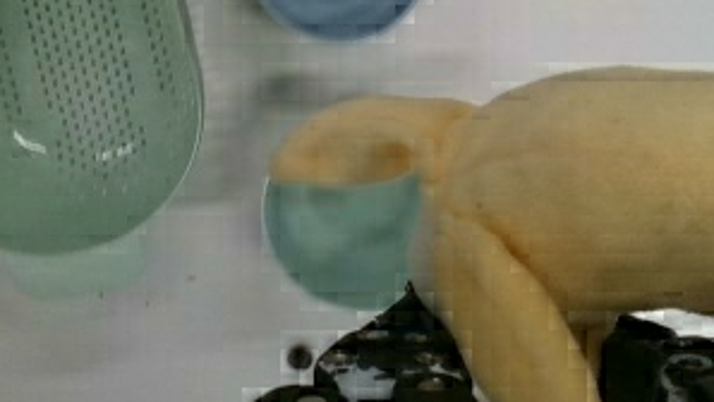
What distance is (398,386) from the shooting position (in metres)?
0.11

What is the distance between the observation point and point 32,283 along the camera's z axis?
49.4cm

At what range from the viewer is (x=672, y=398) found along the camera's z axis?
0.12 metres

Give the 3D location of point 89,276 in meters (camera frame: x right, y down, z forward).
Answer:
(-0.176, 0.050, 0.492)

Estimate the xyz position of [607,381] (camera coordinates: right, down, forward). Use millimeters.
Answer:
(51, 37, 151)

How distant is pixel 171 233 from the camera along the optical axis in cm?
49.3

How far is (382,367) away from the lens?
0.401 feet

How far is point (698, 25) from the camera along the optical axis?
0.50 metres

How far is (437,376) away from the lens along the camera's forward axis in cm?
11.5

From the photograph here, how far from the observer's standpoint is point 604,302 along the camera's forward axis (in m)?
0.13

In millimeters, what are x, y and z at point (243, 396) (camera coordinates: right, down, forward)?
(-73, 126, 482)

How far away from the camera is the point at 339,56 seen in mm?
497
